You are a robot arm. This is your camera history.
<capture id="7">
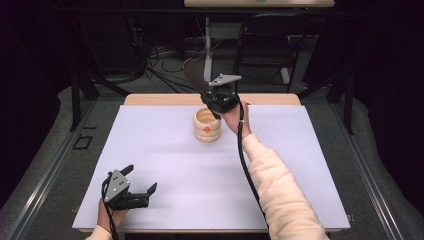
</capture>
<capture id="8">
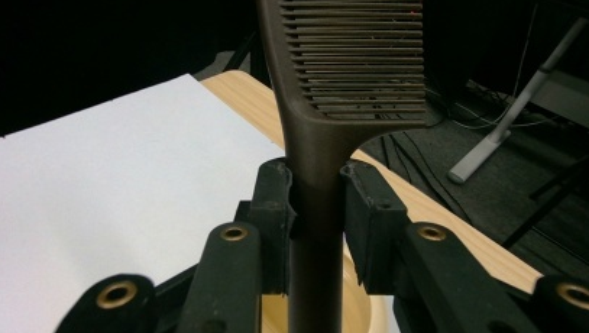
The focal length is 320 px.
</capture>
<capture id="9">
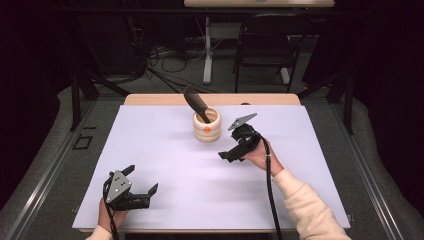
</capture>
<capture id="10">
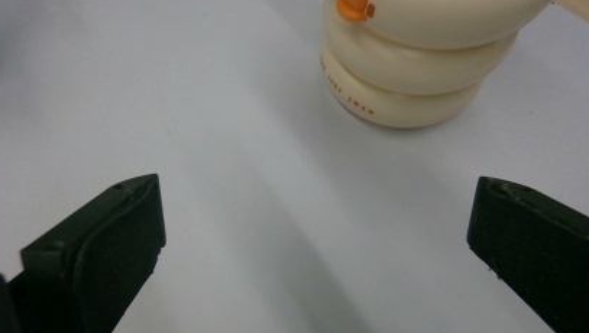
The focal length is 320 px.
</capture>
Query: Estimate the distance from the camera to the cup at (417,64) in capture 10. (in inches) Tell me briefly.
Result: The depth is 5.7 inches.
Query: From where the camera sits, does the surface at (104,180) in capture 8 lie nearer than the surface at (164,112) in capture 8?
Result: yes
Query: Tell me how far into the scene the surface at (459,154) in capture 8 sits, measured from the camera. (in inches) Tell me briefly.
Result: Around 57.2 inches.
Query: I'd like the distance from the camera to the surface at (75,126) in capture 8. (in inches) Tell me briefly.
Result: About 15.3 inches from the camera.
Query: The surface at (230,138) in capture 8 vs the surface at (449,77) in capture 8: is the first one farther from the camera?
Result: no
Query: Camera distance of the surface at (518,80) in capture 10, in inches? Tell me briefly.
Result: I'd estimate 8.5 inches.
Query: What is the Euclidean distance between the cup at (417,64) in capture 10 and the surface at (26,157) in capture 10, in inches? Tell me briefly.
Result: roughly 9.6 inches
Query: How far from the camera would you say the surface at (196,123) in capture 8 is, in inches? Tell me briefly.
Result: Depth: 16.2 inches.
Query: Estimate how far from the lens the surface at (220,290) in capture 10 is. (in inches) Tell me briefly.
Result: Approximately 6.5 inches.
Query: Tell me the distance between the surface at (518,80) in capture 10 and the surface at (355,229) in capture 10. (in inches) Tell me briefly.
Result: approx 6.2 inches
